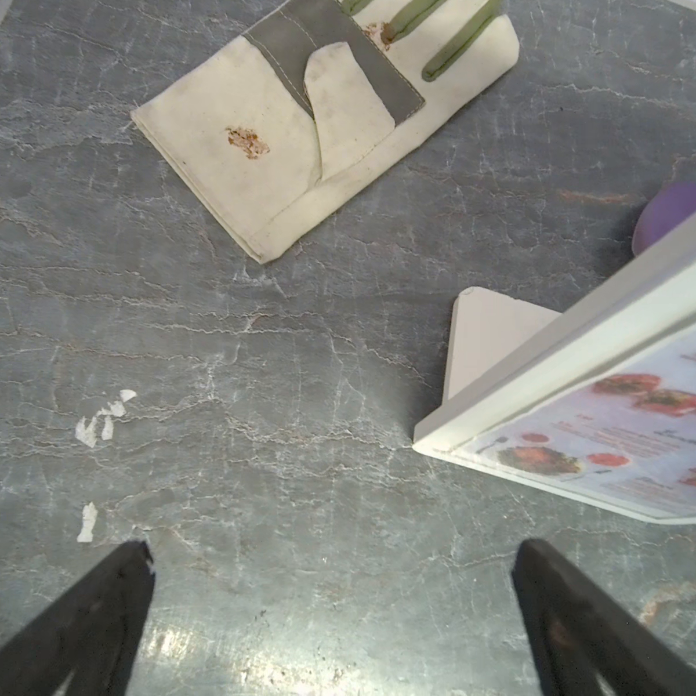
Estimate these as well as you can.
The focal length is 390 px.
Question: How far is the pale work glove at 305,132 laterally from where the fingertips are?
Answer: Left by 12mm.

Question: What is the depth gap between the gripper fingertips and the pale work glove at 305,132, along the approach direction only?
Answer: 234mm.

